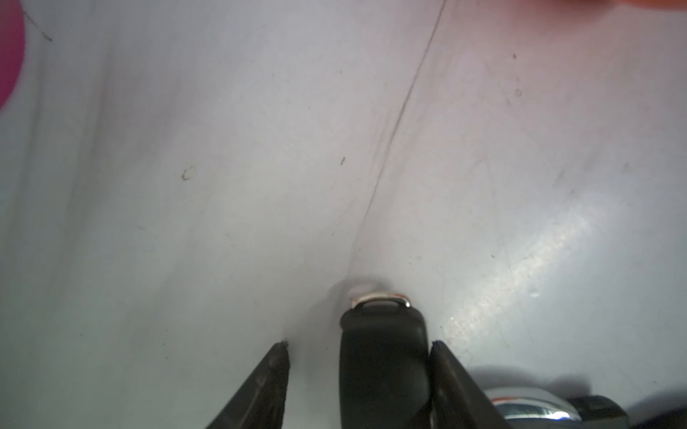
Query: Is the surface at column 454, row 404 less than 9.8 cm out from the lens? Reply YES or NO.
Result: YES
Query: How far does the camera sit from the surface at column 162, row 80? Use a full sentence.
Result: The surface at column 162, row 80 lies at roughly 8.7 cm from the camera.
Query: In this picture, how far from the camera is the surface at column 354, row 292? Use a full sentence.
Result: The surface at column 354, row 292 appears at a camera distance of 9.6 cm.
Query: distance camera the surface at column 365, row 155
Use a full sentence.
Result: The surface at column 365, row 155 sits 9.0 cm from the camera.
Query: Looking at this photo, what's the depth of the surface at column 586, row 312? Use a full sentence.
Result: Relative to the camera, the surface at column 586, row 312 sits at a depth of 9.9 cm.
Query: If I drew a straight line from the surface at column 162, row 80 to the surface at column 365, row 155, how long would it be? Use a full sentence.
Result: The estimated distance from the surface at column 365, row 155 to the surface at column 162, row 80 is 7.8 cm.
Query: What distance separates the surface at column 497, row 40 from the camera? Use a full sentence.
Result: In this image, the depth of the surface at column 497, row 40 is roughly 8.7 cm.
